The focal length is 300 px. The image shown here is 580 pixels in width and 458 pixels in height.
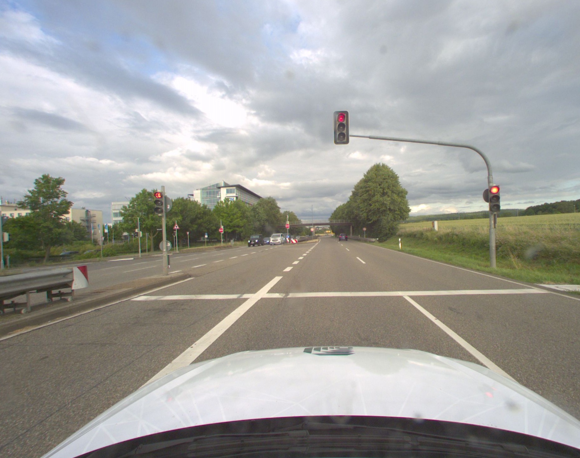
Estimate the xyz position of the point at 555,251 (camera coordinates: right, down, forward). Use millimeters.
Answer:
(11700, 966, 11980)

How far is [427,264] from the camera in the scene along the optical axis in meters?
13.4

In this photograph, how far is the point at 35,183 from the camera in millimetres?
50131

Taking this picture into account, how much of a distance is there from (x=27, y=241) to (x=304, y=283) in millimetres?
54428

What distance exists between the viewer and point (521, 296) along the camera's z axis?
629cm

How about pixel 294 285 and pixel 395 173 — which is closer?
pixel 294 285

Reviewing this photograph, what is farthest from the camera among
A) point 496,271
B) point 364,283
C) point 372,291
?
point 496,271

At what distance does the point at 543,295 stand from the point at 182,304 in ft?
26.9

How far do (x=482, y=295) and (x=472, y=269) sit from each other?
5.29 m

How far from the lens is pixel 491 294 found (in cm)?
667

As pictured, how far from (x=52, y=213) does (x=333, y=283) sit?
57645 millimetres

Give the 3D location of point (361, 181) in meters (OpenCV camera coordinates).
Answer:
(13.40, -8.68, 54.73)

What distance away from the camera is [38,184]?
48078 millimetres

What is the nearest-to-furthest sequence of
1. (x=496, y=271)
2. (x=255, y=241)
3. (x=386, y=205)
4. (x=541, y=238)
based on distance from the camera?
(x=496, y=271) → (x=541, y=238) → (x=386, y=205) → (x=255, y=241)

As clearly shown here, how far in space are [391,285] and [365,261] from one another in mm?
7853

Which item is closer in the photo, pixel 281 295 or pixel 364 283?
pixel 281 295

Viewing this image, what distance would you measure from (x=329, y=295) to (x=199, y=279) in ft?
18.6

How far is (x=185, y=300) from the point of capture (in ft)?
24.9

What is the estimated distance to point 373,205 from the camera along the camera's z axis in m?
47.4

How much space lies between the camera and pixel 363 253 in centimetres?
2206

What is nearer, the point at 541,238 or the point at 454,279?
the point at 454,279

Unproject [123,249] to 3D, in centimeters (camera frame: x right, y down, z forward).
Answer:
(-3645, 464, 7210)

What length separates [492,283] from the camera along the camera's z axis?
803cm
